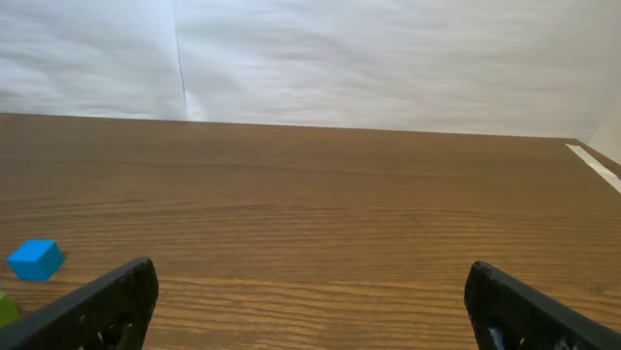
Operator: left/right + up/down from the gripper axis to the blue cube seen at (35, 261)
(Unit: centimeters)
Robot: 25.3 cm left, 12.9 cm down
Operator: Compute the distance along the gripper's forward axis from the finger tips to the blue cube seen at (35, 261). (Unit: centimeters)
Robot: 14.0 cm
